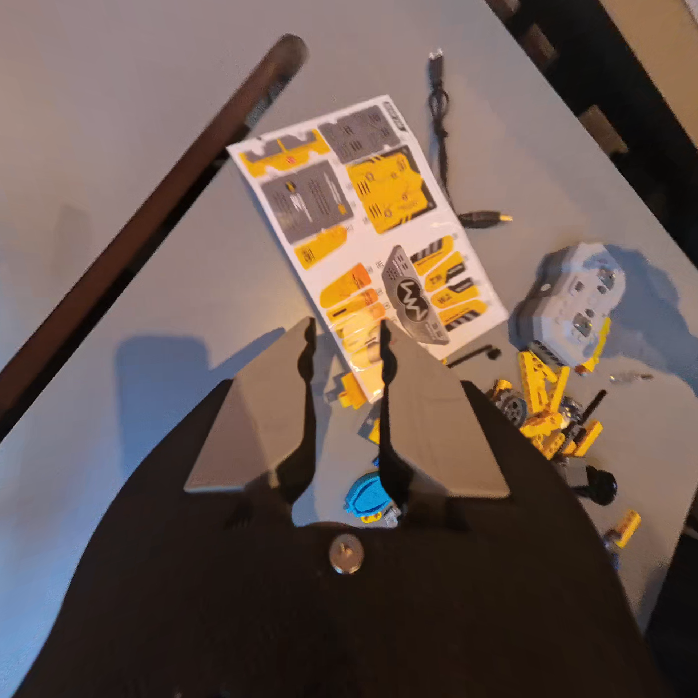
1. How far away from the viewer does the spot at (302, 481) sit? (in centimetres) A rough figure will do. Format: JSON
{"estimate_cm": 7}
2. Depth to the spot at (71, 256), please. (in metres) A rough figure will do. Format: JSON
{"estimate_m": 0.16}
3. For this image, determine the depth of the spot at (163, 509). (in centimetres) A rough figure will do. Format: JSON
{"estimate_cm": 6}
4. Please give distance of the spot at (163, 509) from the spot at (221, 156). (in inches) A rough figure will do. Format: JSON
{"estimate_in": 8}
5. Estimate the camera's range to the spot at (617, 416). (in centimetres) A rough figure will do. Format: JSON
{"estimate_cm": 30}
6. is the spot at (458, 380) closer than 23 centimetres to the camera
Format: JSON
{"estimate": true}
